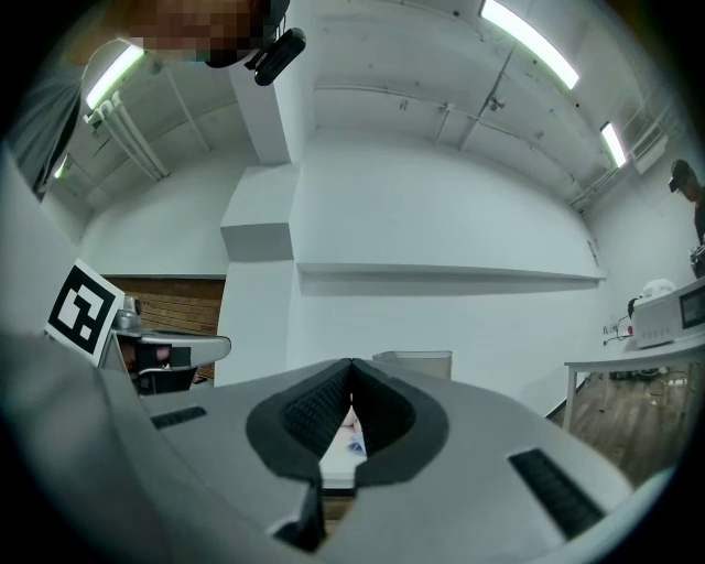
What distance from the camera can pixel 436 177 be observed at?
1.216 meters

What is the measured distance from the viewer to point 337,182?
1.107 m

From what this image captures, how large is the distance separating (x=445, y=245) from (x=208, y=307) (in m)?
1.633

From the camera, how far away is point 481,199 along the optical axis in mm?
1182

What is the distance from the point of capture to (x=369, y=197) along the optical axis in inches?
42.09

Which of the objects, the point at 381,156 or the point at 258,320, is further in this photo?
the point at 381,156

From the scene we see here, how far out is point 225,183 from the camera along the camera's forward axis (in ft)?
3.544

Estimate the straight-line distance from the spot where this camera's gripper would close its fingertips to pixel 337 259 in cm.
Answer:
81.0

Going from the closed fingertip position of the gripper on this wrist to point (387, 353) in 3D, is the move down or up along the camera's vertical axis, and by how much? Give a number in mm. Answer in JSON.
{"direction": "down", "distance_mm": 356}

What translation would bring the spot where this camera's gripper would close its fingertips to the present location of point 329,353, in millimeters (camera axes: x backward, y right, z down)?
(-778, -120, 365)

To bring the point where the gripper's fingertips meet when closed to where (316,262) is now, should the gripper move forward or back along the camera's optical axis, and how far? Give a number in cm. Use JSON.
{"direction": "forward", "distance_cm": 78.1}

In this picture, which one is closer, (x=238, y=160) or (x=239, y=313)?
(x=239, y=313)

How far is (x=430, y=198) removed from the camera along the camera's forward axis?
1.111 m

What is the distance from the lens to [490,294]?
1050 mm

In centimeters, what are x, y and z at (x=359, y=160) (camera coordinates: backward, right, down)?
(-121.7, 6.0, -99.1)

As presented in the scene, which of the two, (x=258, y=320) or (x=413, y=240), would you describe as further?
(x=413, y=240)

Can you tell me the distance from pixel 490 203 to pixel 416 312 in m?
1.262

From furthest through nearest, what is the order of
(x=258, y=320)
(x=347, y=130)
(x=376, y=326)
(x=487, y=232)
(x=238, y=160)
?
1. (x=347, y=130)
2. (x=238, y=160)
3. (x=487, y=232)
4. (x=376, y=326)
5. (x=258, y=320)

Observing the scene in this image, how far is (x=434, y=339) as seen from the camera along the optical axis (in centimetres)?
93.1

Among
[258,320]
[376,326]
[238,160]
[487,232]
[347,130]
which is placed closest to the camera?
[258,320]

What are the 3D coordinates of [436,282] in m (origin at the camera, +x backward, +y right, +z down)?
(-1.059, 0.573, 0.026)

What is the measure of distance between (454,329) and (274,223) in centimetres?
122.2

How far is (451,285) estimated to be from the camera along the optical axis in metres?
1.057

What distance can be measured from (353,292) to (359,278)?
10.2 centimetres

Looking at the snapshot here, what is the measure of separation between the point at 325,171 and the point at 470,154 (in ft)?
5.942

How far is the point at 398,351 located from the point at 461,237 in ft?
2.832

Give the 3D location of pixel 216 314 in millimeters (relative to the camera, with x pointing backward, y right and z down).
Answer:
(-907, -898, 236)
